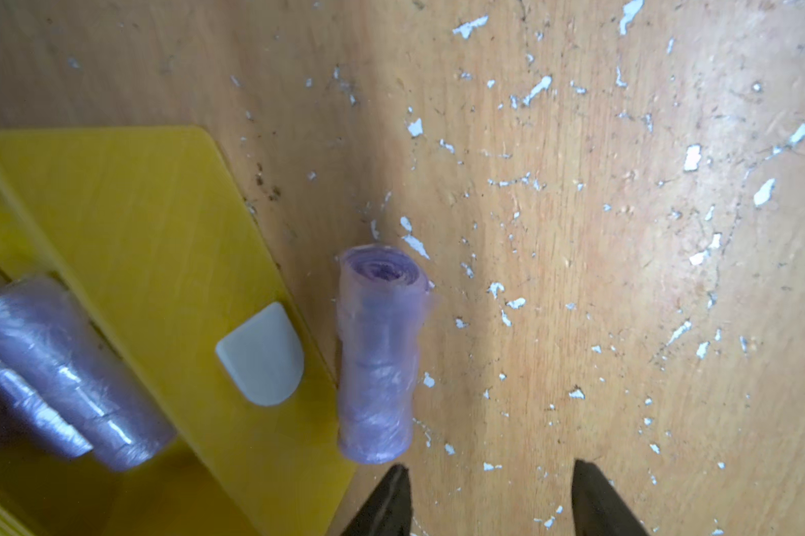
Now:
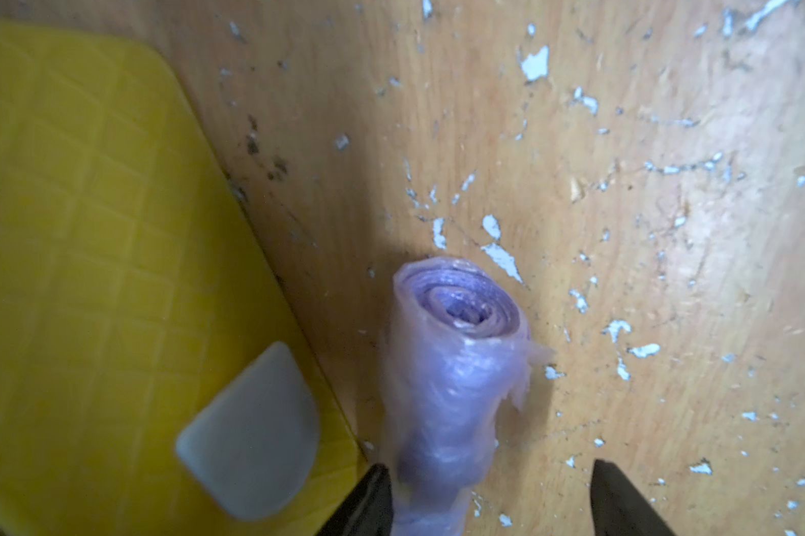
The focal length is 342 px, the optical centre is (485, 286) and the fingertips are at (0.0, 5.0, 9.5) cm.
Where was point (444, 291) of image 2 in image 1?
[373, 263]
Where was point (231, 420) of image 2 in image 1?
[247, 343]
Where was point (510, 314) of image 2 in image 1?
[414, 275]
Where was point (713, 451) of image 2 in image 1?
[581, 379]
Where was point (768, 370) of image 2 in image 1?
[598, 313]
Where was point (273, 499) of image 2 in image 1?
[275, 395]
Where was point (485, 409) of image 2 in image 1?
[403, 339]
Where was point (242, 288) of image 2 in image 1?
[253, 267]
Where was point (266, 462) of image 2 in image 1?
[266, 370]
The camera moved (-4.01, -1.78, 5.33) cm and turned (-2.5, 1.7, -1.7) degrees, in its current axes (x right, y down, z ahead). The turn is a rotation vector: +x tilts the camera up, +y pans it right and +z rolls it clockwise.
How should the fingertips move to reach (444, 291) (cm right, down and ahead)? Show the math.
Same point in image 1: (373, 263)
Lens distortion: small
Without the rotation = (373, 263) rotated by (2.5, -1.7, 1.7) degrees = (362, 244)
Shift in x = 362 - 444 = -82 px
Pixels from centre = 362 - 485 = -123 px
Depth = (focal length · move right - pixels from centre · move ahead) / shift = (342 · (-4.01) - (-123) · 5.33) / (-82) = (-1371.42 - (-655.59)) / (-82) = -715.83 / (-82) = 8.7 cm
Right of the camera = (x - centre x) · depth / focal length = (444 - 485) · 8.7 / 342 = -1.0 cm
Down from the camera = (y - centre y) · depth / focal length = (291 - 286) · 8.7 / 342 = 0.1 cm
Offset = (right, down, depth) - fingertips = (-1.0, 0.1, 8.7) - (0.0, 5.0, 9.5) = (-1.0, -4.9, -0.8) cm
Between the fingers? no
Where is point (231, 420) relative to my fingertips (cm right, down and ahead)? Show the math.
Same point in image 1: (247, 343)
Lens distortion: small
Without the rotation = (247, 343) rotated by (2.5, -1.7, 1.7) degrees = (232, 321)
Shift in y = 321 - 420 = -99 px
Pixels from centre = 321 - 286 = 35 px
Depth = (focal length · move down - pixels from centre · move ahead) / shift = (342 · (-1.78) - 35 · 5.33) / (-99) = (-608.76 - 186.55) / (-99) = -795.31 / (-99) = 8.0 cm
Right of the camera ≈ -6.0 cm
Down from the camera ≈ 3.0 cm
Offset = (right, down, depth) - fingertips = (-6.0, 3.0, 8.0) - (0.0, 5.0, 9.5) = (-6.0, -2.0, -1.5) cm
Between the fingers? no
